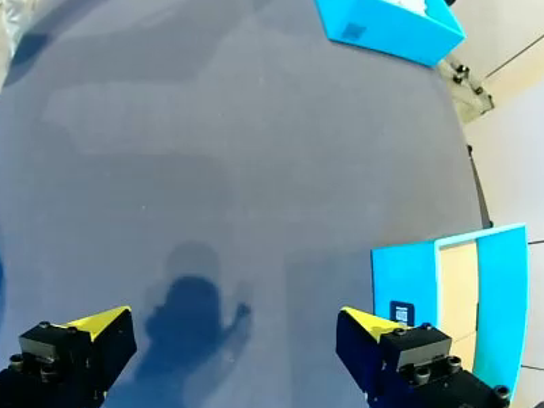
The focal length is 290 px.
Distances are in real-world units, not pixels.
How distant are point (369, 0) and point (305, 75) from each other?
0.629 ft

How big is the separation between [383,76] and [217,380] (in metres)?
0.617

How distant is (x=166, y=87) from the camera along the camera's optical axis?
398mm

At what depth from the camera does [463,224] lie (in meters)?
0.505

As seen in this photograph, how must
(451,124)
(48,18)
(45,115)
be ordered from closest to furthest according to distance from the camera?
(45,115)
(48,18)
(451,124)

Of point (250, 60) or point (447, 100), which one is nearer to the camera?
point (250, 60)

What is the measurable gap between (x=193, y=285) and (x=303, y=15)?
0.552 m

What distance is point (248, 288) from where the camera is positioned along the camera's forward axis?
0.373 m

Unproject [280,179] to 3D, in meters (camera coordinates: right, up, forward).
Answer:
(0.012, 0.035, 0.414)

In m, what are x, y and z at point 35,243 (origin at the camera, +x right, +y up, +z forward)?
(-0.334, -0.056, 0.302)

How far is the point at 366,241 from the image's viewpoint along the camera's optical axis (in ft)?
1.418

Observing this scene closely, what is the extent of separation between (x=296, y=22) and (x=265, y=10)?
6.7 centimetres

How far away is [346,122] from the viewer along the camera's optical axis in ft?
1.529

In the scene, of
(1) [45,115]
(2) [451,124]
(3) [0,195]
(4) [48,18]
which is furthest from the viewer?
(2) [451,124]

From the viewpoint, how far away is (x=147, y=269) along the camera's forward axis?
0.342 m

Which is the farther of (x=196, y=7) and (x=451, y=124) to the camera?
(x=451, y=124)

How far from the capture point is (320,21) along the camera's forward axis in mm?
512

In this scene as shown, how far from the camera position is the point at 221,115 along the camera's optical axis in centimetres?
41.1

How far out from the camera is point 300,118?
0.444 metres

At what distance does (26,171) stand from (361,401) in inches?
25.93

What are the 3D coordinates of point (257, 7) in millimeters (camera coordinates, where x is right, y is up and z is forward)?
(-17, 398, 479)

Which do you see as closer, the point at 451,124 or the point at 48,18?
the point at 48,18

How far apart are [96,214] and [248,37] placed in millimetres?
396
